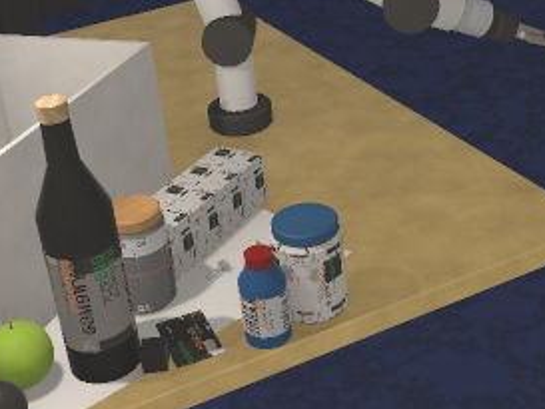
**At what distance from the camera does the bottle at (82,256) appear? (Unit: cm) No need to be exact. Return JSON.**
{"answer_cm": 99}

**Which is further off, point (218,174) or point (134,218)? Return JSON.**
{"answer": "point (218,174)"}

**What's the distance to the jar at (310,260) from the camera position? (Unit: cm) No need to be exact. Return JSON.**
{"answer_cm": 107}

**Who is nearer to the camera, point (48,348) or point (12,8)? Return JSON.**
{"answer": "point (48,348)"}

